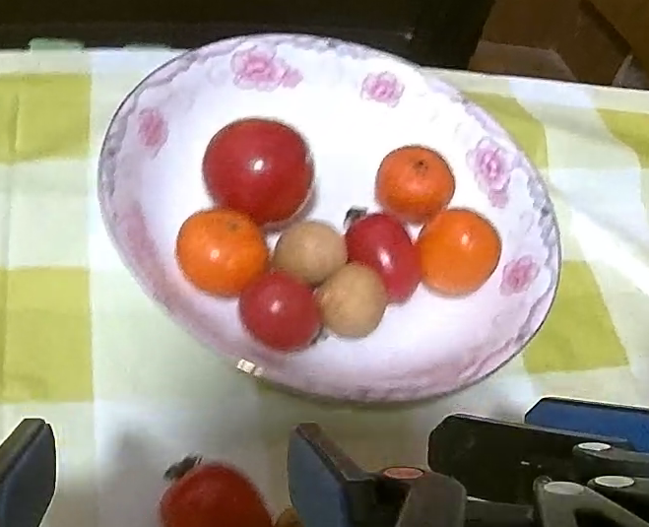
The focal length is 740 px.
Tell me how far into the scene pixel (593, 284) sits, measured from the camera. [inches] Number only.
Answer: 13.1
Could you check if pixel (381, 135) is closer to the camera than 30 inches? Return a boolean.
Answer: true
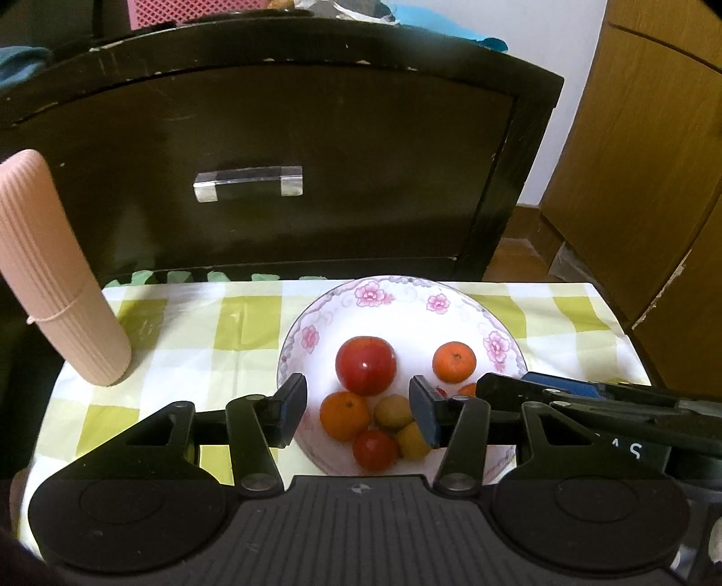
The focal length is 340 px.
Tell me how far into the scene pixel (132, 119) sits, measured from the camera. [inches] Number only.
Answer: 7.6
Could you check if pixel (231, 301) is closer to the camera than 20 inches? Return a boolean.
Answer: true
